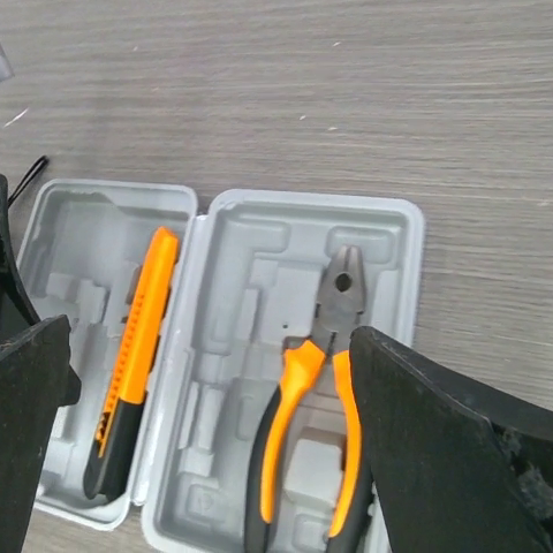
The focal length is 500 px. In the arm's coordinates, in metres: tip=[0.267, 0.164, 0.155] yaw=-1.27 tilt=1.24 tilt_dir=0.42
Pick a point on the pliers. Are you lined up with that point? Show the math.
Pliers: pixel (341, 296)
Spot straight below the gripper: (286, 384)
Offset right in the picture ~ 0.031 m
Offset up in the picture ~ 0.045 m
Picture right, in the arm's axes = (cos(yaw), sin(yaw)) = (cos(-1.27), sin(-1.27)) = (0.296, -0.955)
Picture up, in the arm's axes = (-sin(yaw), cos(yaw)) = (0.955, 0.296)
Move = offset right * picture right + offset up * picture up = 0.031 * (0.296, -0.955) + 0.045 * (0.955, 0.296) = (0.052, -0.016) m
Goal = tip + move = (0.267, 0.164) + (0.052, -0.016) = (0.319, 0.148) m
Length of the move = sqrt(0.052**2 + (-0.016)**2) = 0.054 m
Lined up (within 0.02 m)? 0.054 >= 0.02, so no
